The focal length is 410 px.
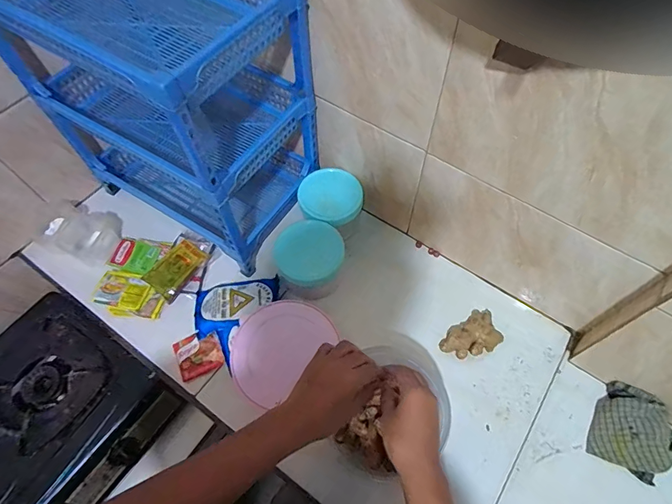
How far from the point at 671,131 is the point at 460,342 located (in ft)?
1.475

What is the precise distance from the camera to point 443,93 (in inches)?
22.41

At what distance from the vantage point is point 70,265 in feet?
2.779

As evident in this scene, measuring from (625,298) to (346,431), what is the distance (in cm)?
48.4

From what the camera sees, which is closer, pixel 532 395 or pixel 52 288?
pixel 532 395

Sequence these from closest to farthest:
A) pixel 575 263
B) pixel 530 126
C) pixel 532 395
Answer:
1. pixel 530 126
2. pixel 575 263
3. pixel 532 395

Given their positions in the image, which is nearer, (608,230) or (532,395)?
(608,230)

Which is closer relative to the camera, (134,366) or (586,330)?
(586,330)

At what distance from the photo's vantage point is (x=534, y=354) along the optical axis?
2.440 ft

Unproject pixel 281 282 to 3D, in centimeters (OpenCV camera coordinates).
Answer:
(-10.4, 5.9, 81.0)

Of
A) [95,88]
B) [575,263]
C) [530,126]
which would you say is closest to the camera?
[530,126]

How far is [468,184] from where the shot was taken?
67.2 centimetres

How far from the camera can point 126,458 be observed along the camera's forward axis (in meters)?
0.796

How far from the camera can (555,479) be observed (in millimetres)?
647

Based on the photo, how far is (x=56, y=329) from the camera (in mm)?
882

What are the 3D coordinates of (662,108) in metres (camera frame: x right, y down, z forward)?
(0.337, -0.149, 0.408)

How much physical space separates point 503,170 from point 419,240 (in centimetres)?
30.0

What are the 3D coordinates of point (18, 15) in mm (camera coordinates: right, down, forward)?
(-479, -358, 655)

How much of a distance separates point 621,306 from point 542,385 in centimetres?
19.3

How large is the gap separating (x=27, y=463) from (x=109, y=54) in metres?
0.746

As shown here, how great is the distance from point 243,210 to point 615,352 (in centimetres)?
73.4

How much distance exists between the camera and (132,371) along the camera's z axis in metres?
0.838

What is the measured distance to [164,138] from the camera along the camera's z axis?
908 mm
